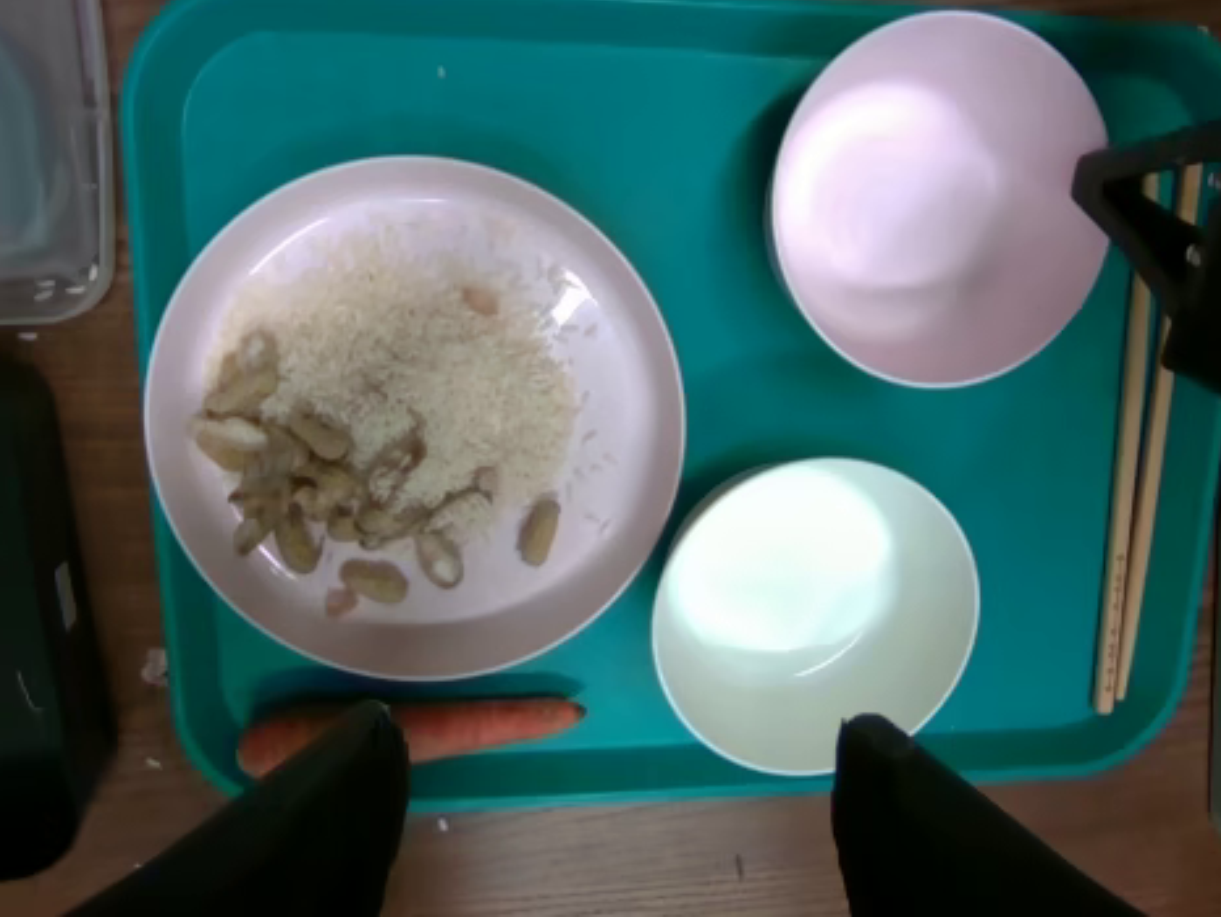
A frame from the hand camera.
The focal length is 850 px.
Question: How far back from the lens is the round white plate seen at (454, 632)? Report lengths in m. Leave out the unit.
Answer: 0.325

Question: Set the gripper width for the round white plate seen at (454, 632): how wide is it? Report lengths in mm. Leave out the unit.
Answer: 185

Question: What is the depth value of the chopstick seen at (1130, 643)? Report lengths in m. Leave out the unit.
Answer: 0.366

